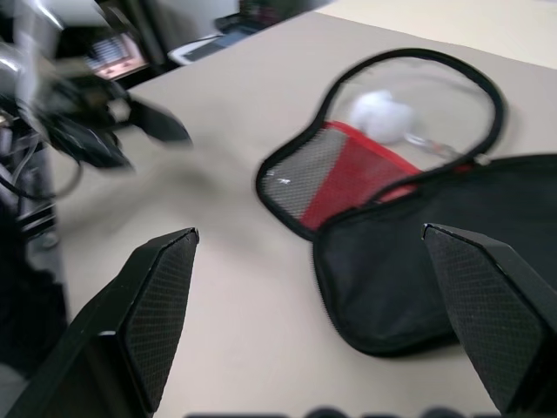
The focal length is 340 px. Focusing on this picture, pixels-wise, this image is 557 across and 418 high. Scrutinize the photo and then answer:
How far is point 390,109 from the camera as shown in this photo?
36.6 cm

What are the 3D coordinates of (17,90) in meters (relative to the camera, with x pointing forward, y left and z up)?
(0.250, 0.190, 0.089)

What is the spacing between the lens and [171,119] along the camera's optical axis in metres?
0.297

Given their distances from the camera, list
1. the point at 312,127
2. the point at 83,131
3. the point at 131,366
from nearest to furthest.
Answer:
the point at 131,366
the point at 83,131
the point at 312,127

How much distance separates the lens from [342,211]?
29.8cm

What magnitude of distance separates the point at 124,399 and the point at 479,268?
0.078 metres

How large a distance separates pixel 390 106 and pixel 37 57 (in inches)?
12.52

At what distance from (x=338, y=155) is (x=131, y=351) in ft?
1.014

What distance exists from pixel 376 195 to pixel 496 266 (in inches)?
9.34

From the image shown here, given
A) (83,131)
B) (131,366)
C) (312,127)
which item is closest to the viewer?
(131,366)

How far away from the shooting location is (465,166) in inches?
12.22

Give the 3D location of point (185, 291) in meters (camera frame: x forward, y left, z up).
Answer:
(0.093, 0.024, -0.022)

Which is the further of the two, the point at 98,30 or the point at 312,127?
the point at 312,127

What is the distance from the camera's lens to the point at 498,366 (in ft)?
0.229

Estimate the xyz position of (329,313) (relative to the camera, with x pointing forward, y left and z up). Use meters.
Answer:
(0.246, -0.039, -0.074)

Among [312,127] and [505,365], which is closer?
[505,365]

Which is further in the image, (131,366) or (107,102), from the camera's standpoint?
(107,102)

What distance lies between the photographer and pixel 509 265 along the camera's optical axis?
0.234 ft

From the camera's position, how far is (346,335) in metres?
0.231

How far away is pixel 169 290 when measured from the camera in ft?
0.259

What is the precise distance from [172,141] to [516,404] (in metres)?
0.286

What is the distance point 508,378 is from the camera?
0.219 ft

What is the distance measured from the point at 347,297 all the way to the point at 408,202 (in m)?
0.103
